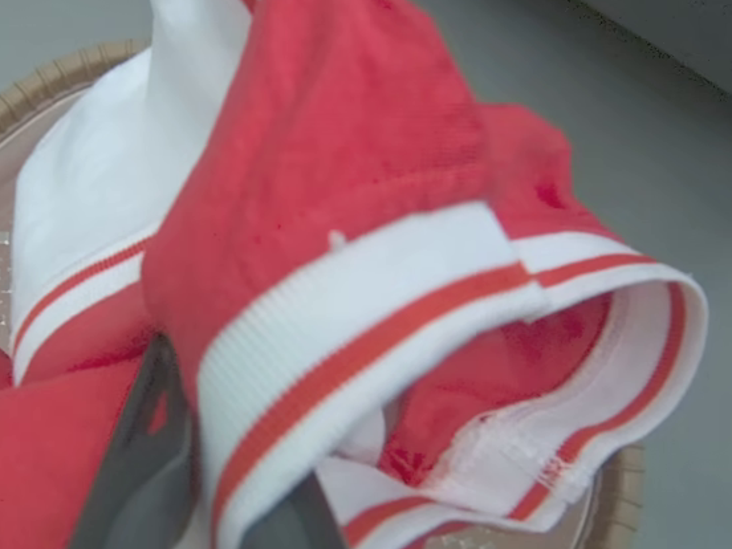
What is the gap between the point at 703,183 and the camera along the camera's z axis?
1.350 feet

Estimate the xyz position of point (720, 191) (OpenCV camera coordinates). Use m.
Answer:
(0.196, -0.046, 0.412)

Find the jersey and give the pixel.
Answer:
(354, 153)

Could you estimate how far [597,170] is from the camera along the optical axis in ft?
1.321

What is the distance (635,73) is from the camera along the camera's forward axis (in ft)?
1.393

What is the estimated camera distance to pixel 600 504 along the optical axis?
0.630 feet

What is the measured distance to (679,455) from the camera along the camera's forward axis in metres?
0.364

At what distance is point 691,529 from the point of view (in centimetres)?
35.5

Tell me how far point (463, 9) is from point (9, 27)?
281mm

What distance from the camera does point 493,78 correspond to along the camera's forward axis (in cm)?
41.4

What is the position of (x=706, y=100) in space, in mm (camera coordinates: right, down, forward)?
(195, -101, 427)

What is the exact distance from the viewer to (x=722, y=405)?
376 millimetres
